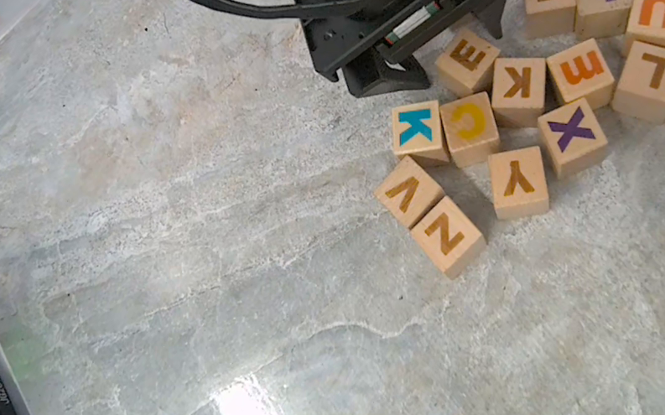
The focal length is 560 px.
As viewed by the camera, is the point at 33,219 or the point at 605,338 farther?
the point at 33,219

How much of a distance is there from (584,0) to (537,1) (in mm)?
28

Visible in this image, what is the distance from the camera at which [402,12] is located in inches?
10.36

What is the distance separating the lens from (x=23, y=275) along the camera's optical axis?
0.45 metres

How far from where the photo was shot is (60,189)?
0.46 meters

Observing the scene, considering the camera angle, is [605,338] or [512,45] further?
[512,45]

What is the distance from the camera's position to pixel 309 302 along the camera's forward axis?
0.36 metres

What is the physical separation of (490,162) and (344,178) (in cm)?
10.3

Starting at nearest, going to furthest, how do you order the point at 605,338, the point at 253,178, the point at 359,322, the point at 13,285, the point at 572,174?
the point at 605,338, the point at 572,174, the point at 359,322, the point at 253,178, the point at 13,285

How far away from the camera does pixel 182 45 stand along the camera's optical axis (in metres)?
0.45

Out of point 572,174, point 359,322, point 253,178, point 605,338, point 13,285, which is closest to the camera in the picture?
point 605,338

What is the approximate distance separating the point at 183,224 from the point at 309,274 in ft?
0.33

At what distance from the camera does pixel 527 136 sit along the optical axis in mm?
333

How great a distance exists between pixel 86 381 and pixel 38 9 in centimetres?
30.0

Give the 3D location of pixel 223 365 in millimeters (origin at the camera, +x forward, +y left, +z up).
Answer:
(372, 64, -90)

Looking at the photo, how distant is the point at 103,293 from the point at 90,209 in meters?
0.06

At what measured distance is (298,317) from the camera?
362mm

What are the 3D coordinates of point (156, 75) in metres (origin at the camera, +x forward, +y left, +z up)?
(0.451, 0.131, 0.096)

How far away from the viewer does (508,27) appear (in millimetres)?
355

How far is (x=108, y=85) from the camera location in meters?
0.47

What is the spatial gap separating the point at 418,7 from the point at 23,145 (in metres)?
0.35

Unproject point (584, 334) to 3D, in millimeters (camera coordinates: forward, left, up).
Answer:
(298, -139, -65)

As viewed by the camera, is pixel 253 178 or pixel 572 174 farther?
pixel 253 178
